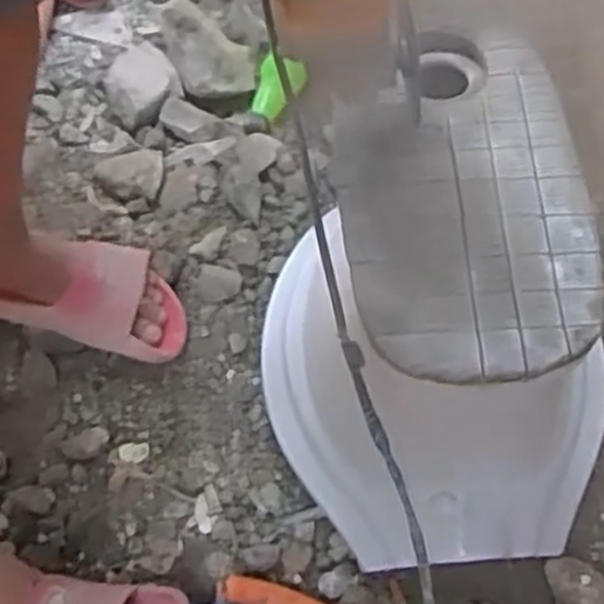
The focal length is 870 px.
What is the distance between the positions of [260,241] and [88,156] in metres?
0.24

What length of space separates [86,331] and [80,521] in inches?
6.96

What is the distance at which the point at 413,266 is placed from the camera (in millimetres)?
577

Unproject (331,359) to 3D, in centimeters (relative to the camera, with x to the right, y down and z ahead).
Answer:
(2.8, 5.3, 81.4)

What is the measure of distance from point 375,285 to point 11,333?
0.49 meters

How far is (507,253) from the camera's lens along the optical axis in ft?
1.90

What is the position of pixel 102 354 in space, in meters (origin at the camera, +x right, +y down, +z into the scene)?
(-0.200, 0.051, 0.897)

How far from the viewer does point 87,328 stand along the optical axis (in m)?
0.87

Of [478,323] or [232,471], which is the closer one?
[478,323]

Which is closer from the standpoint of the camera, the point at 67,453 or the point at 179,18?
the point at 67,453

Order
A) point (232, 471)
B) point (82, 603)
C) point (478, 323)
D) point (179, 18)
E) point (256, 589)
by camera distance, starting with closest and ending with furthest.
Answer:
point (478, 323) → point (82, 603) → point (256, 589) → point (232, 471) → point (179, 18)

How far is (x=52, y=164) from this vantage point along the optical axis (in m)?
1.02

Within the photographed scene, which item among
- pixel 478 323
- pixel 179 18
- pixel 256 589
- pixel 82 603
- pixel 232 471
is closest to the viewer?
pixel 478 323

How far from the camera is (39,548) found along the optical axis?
80.7 cm

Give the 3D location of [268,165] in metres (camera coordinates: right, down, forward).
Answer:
(-0.038, -0.160, 1.009)

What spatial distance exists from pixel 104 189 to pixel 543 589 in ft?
2.05

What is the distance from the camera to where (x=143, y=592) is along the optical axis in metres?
0.72

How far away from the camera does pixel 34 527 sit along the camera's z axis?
81.7 cm

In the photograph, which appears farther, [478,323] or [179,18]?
[179,18]

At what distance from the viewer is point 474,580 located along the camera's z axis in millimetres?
774

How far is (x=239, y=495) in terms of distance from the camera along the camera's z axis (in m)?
0.84

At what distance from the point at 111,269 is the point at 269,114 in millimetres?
279

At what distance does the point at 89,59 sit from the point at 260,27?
22.0cm
